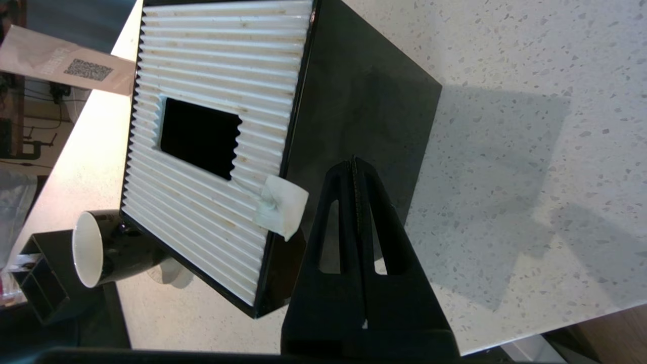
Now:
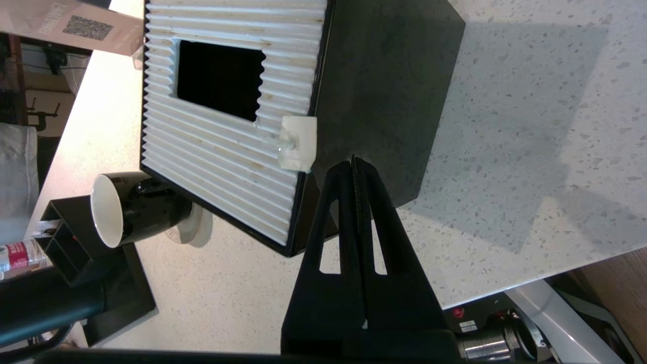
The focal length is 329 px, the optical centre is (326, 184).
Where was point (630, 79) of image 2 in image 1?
[592, 147]
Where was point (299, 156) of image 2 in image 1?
[270, 218]
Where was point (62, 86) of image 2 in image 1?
[63, 115]
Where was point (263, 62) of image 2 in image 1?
[239, 127]
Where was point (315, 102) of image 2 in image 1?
[285, 168]
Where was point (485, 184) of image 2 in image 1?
[462, 240]
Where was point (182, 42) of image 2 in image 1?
[168, 100]
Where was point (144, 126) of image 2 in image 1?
[127, 174]
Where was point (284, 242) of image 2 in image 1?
[251, 303]
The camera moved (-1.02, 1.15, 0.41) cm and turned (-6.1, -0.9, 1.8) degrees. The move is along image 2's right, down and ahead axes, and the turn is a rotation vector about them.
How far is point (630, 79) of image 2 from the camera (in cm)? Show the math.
Match in image 1: (592, 147)
Lens distortion: small
Corrected for the turn = (592, 147) rotated by (6.1, 0.9, -1.8) degrees = (604, 101)
Disparity in x = 604 - 630 = -26 px
Pixels from centre = 604 - 326 = 278 px
Depth = (focal length * move right - pixels from centre * move ahead) / disparity = (329 * (-1.02) - 278 * 0.41) / (-26) = (-335.58 - 113.98) / (-26) = -449.56 / (-26) = 17.3 cm
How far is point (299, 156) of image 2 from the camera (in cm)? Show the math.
Match in image 1: (270, 218)
Lens distortion: small
Corrected for the turn = (270, 218) rotated by (6.1, 0.9, -1.8) degrees = (276, 184)
Disparity in y = 184 - 156 = 28 px
Pixels from centre = 184 - 184 = 0 px
Depth = (focal length * move down - pixels from centre * move ahead) / disparity = (329 * 1.15 - 0 * 0.41) / 28 = (378.35 - 0) / 28 = 378.35 / 28 = 13.5 cm
